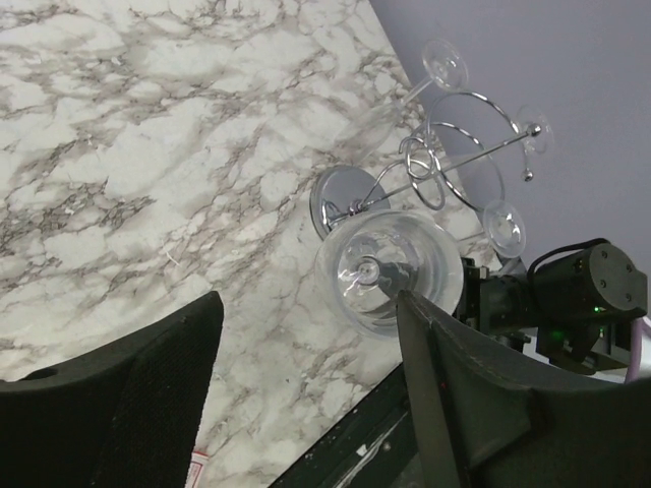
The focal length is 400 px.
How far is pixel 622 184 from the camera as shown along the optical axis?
64.5 centimetres

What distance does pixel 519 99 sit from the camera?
0.70 m

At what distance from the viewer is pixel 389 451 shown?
1.918 ft

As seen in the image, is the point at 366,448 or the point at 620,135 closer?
the point at 366,448

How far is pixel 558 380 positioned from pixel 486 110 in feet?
2.58

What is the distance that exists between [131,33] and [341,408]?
22.79 inches

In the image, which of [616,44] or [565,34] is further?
[565,34]

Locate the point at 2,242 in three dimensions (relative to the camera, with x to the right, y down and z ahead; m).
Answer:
(-0.331, -0.007, 0.400)

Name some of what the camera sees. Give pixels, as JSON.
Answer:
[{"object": "bowl", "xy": [387, 269]}]

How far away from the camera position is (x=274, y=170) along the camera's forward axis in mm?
585

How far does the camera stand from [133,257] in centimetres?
46.1

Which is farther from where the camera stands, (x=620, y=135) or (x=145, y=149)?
(x=620, y=135)

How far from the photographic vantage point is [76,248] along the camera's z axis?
0.43m

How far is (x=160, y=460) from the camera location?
9.0 centimetres

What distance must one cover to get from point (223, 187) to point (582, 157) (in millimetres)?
593

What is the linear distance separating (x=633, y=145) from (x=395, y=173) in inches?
14.55

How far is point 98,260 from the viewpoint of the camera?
442 mm

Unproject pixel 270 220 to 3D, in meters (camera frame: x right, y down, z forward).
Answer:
(-0.084, -0.041, 0.565)
